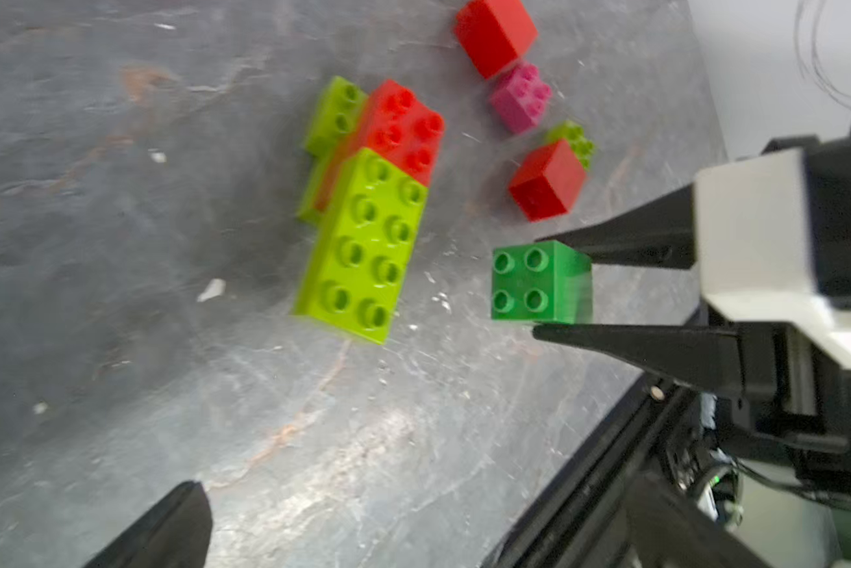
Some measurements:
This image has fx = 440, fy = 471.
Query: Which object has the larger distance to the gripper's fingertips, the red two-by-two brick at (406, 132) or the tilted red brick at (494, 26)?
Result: the tilted red brick
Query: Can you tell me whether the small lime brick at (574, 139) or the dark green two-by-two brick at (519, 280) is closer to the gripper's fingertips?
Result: the dark green two-by-two brick
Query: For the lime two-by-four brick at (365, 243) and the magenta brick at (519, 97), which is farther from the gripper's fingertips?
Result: the magenta brick
